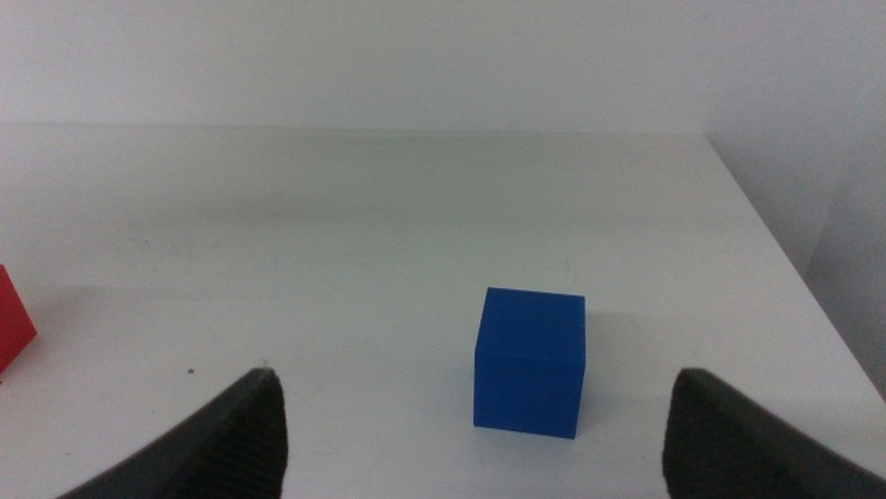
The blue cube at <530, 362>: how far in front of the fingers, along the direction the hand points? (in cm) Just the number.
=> 14.4
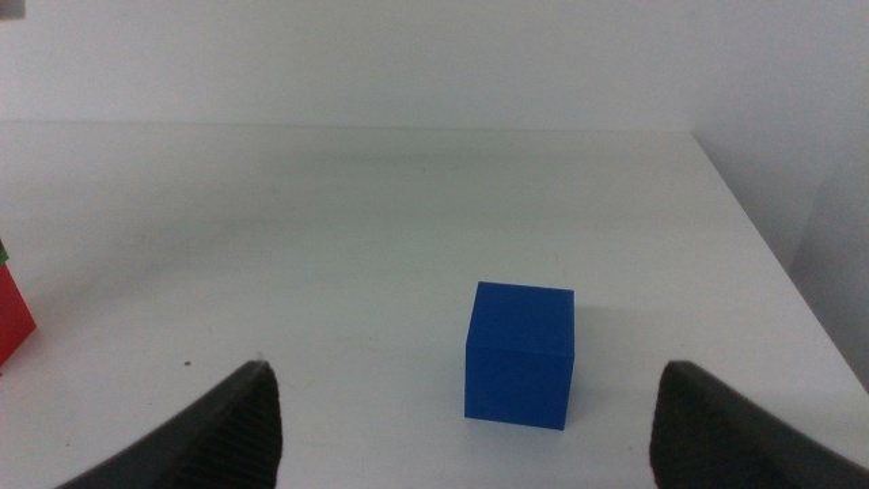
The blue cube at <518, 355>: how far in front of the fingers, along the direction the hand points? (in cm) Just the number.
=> 14.4
